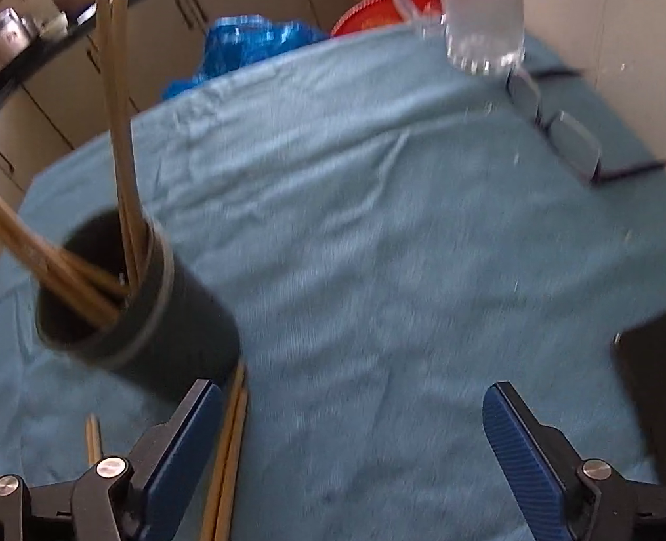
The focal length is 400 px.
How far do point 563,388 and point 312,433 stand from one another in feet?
0.440

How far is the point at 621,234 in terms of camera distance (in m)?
0.208

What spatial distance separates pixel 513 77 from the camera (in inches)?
11.61

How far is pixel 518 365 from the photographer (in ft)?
0.622

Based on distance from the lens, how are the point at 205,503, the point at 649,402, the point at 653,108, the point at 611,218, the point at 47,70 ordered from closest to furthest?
the point at 649,402 → the point at 205,503 → the point at 611,218 → the point at 653,108 → the point at 47,70

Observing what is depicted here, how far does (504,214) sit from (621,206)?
0.286 feet

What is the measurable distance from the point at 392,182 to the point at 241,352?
15.3 centimetres

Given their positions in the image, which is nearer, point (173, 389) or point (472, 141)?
point (173, 389)

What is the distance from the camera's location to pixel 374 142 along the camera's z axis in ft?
0.990

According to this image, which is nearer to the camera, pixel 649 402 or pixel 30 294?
pixel 649 402

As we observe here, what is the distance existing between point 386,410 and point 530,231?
0.456 feet

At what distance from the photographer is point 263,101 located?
1.255ft

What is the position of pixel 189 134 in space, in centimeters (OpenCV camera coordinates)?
(-15.2, -14.2, 38.8)

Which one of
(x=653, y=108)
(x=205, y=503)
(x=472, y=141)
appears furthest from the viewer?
(x=653, y=108)

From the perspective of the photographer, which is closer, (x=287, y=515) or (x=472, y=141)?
(x=287, y=515)

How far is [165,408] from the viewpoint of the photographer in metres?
0.230

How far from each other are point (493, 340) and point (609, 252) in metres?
0.097

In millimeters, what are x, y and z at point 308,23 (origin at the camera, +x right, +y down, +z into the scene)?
(-89, -820, 1157)

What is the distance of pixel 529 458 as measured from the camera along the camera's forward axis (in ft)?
0.254

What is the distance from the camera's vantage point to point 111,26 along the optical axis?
0.395ft

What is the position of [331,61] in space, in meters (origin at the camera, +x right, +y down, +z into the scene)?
(-0.004, -0.227, 0.396)

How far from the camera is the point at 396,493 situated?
6.81 inches

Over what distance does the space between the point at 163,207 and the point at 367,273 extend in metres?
0.202
